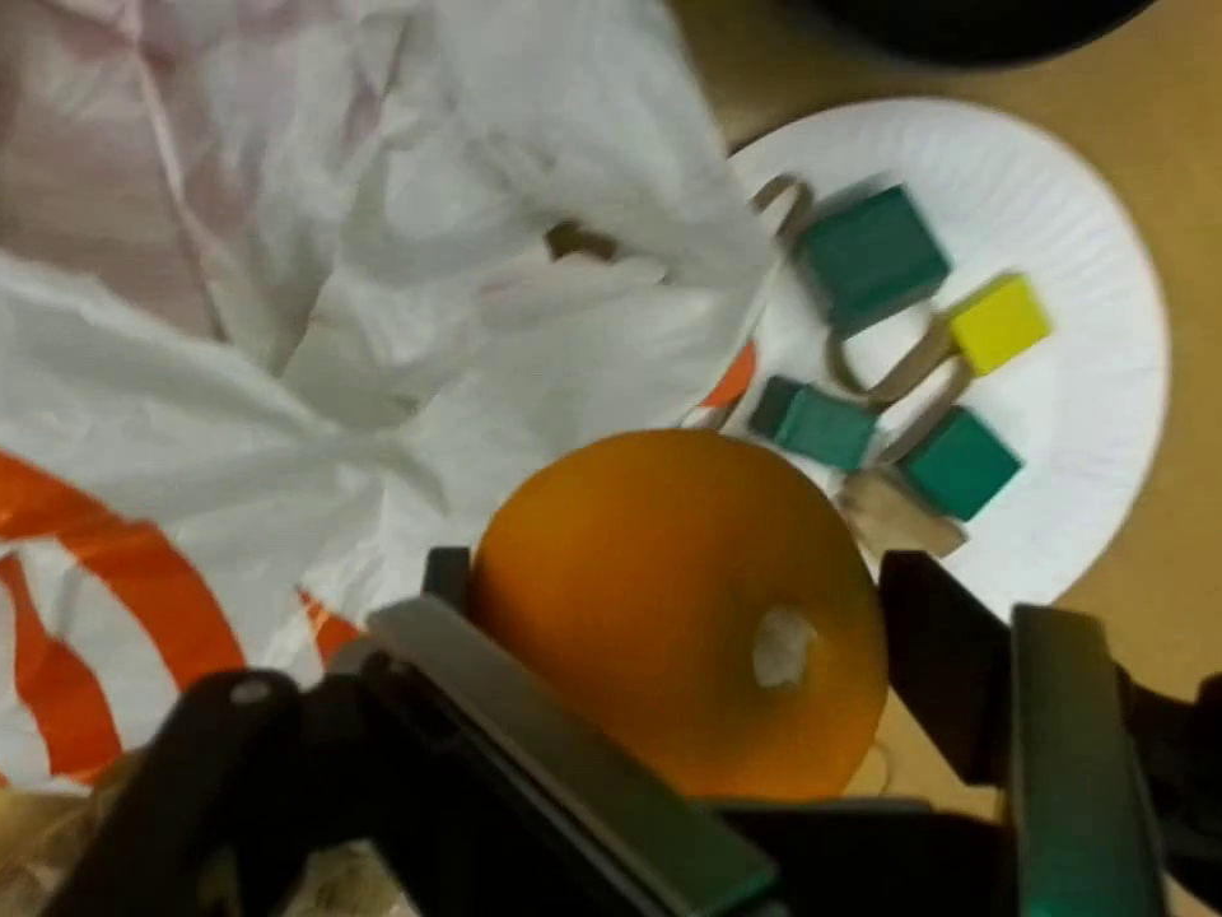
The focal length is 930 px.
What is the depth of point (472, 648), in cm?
11.6
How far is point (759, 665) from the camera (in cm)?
14.8
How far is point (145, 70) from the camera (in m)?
0.326
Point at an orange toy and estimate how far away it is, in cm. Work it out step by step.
Position in the image: (661, 611)
Edges: (538, 473), (873, 738)
Size in the image = sqrt((873 - 538)^2 + (738 - 473)^2) = 427 px
Real size ≈ 7.1 cm
Depth = focal length * real size / size in the image = 930 * 7.1 / 427 = 15.5 cm
